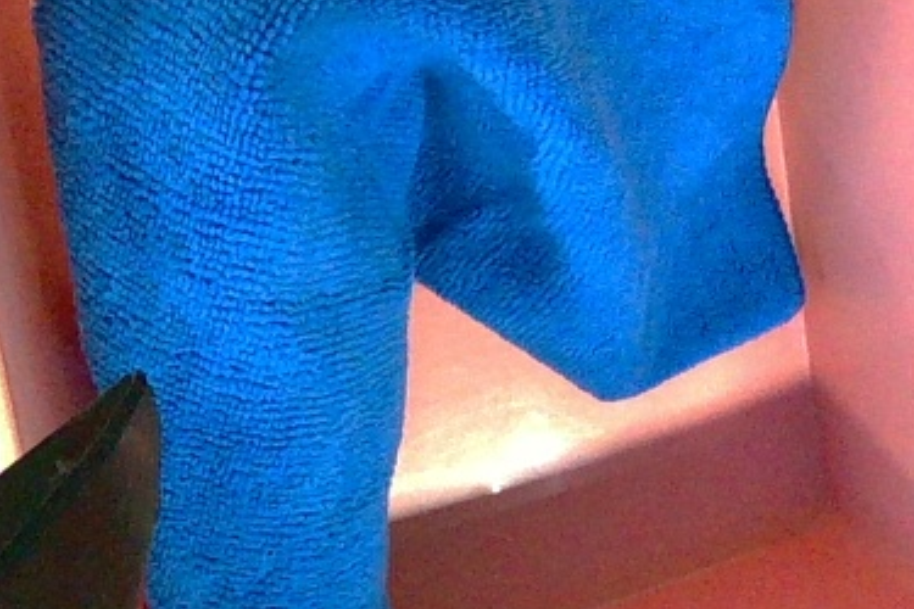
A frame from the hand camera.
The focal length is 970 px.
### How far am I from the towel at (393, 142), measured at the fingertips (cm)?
roughly 10cm

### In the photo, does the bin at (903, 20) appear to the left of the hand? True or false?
false

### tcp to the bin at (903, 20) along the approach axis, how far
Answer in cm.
I'd say 16cm.

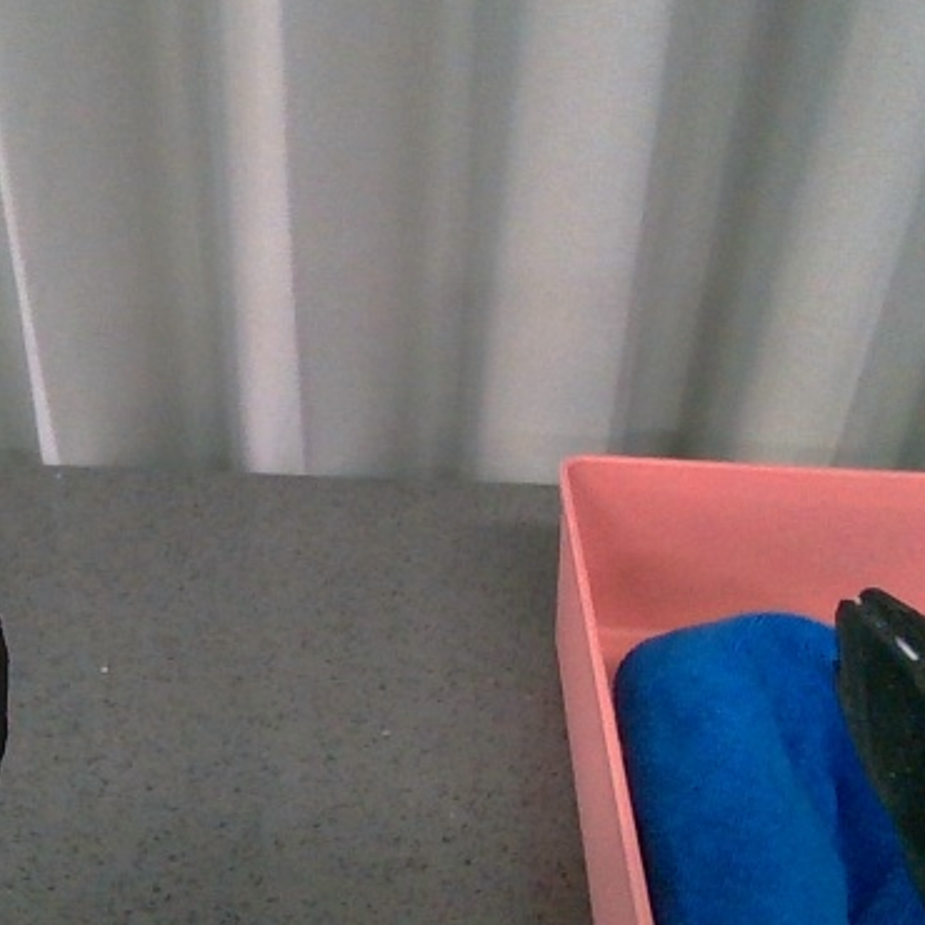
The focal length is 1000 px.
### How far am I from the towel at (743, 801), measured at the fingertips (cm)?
roughly 29cm

